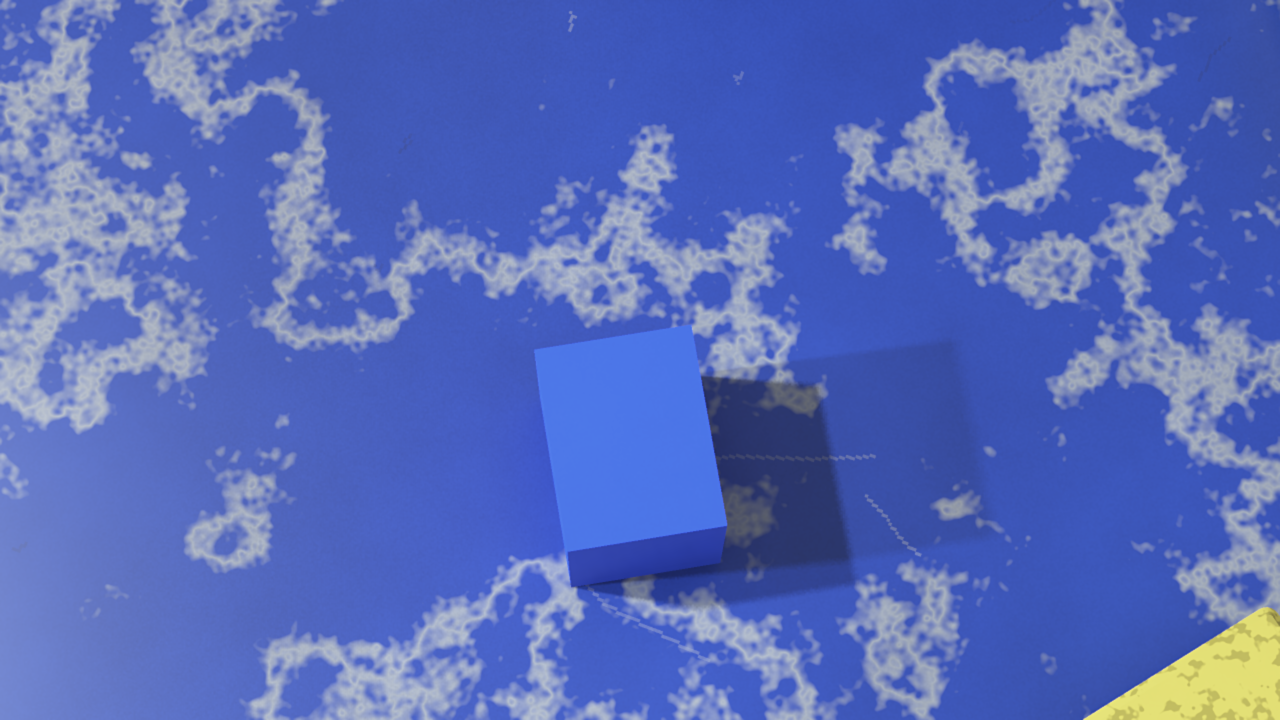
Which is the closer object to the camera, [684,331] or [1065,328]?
[684,331]

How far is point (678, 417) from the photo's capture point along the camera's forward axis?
587mm

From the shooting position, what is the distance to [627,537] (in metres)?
0.580

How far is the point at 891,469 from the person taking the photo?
0.629m

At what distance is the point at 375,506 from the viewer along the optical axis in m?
0.626

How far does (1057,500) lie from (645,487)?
106 millimetres

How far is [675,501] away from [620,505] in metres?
0.012

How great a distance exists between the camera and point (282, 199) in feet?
2.118

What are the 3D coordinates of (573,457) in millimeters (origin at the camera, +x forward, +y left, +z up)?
(585, 14, -21)

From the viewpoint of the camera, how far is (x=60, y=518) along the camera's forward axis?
62.5cm

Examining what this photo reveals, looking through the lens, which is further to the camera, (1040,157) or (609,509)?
(1040,157)

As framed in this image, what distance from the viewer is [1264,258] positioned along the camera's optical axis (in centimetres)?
64.3

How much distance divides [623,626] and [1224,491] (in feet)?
0.473

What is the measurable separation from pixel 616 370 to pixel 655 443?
0.73 inches

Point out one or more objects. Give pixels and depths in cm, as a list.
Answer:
- block [631,455]: 58.5 cm

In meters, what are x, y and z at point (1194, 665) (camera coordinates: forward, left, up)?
(0.584, -0.121, -0.066)

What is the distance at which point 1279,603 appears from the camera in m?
0.622
